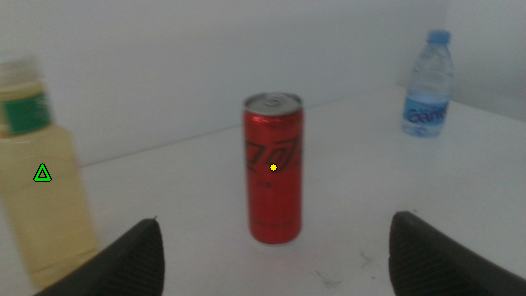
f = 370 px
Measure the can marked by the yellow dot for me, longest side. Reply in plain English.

It's about 14.5 cm long.

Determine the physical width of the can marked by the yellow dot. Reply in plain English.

Around 5.1 cm across.

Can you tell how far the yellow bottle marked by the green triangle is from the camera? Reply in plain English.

About 29.2 cm from the camera.

